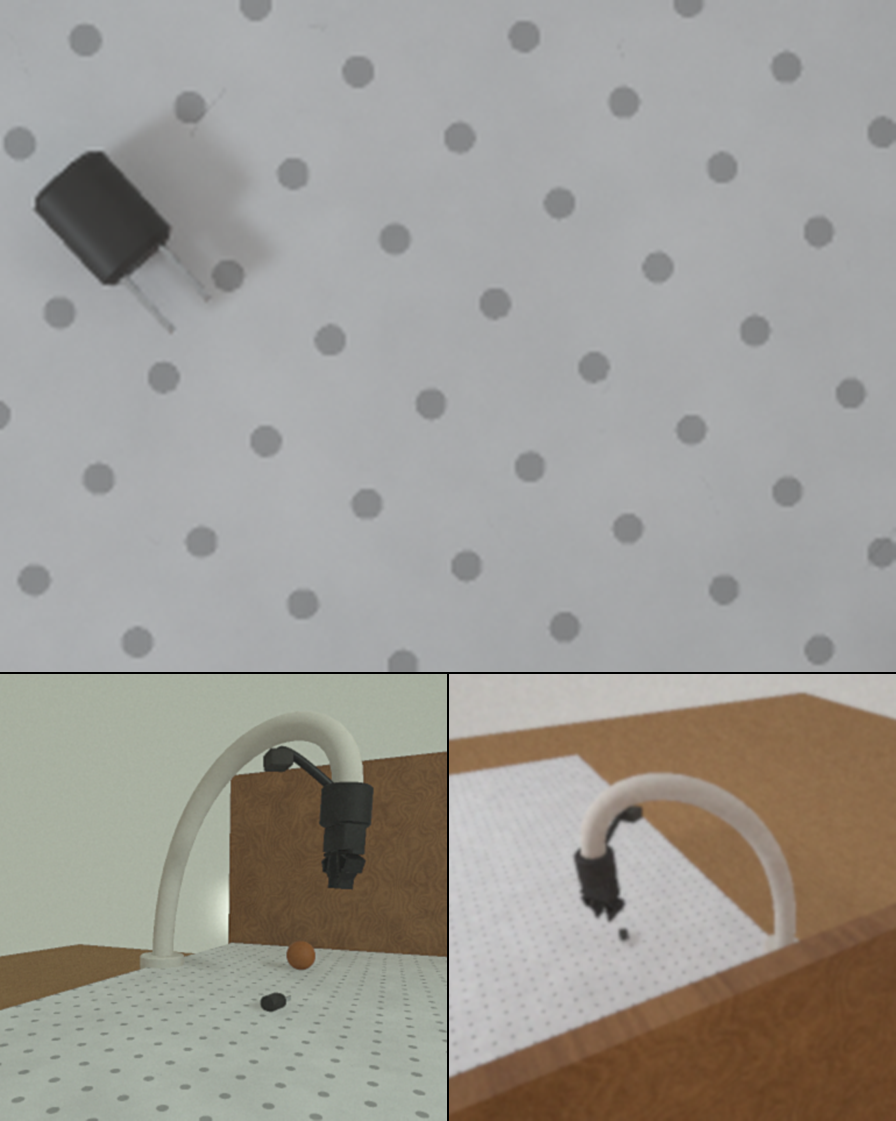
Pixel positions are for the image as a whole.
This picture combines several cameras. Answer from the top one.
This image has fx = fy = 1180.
Depth of the charger located at column 108, row 223 from the viewer, in cm? 29cm
Could you work out the distance between the spot at pixel column 128, row 61 and the charger located at column 108, row 223, in cm? 5cm
The spot at pixel column 625, row 128 is how far from the camera, in cm? 33cm
So how far away from us is the spot at pixel column 128, row 61 in this picture, in cm? 31cm
Estimate depth: the spot at pixel column 124, row 255. (Unit: cm) 29cm
How far is the spot at pixel column 339, row 487 away from the spot at pixel column 124, row 255, in cm? 9cm
Distance of the spot at pixel column 19, row 226 from the lens, in cm? 31cm
Between the spot at pixel column 290, row 353 and the spot at pixel column 174, row 199, how far is it, in cm? 5cm
